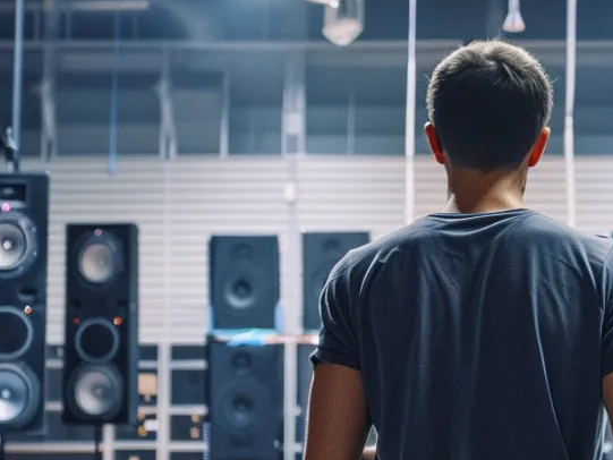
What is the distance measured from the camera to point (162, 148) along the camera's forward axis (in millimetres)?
10033

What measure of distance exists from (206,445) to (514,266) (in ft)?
22.1

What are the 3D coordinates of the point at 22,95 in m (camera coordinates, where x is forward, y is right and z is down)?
(10.28, -2.02, -0.97)

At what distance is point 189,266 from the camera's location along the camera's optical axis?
9800mm

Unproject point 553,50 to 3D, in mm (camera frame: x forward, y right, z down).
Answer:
(9532, 1730, -1262)

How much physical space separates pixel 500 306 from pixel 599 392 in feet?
0.41

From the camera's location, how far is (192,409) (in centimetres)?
890

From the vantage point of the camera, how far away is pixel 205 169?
9864 mm

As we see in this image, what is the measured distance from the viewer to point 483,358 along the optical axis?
124cm

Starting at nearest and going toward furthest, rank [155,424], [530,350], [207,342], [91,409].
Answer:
[530,350]
[91,409]
[207,342]
[155,424]

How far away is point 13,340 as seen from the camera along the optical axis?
567 cm

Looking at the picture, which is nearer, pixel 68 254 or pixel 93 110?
pixel 68 254

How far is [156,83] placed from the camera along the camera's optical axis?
1012 cm

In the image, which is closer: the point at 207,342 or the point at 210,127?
the point at 207,342

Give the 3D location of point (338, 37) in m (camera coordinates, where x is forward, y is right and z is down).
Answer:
(8.43, 0.20, -1.17)

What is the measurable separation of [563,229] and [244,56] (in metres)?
8.92

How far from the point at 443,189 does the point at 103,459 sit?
2.95 meters

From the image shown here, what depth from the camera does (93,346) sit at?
5.97 m

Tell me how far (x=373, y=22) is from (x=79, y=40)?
2.13 meters

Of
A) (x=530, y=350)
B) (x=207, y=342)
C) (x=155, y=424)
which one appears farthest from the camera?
(x=155, y=424)

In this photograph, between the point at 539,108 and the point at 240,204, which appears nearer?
the point at 539,108

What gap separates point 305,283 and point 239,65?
10.1 ft

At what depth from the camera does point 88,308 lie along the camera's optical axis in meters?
6.00
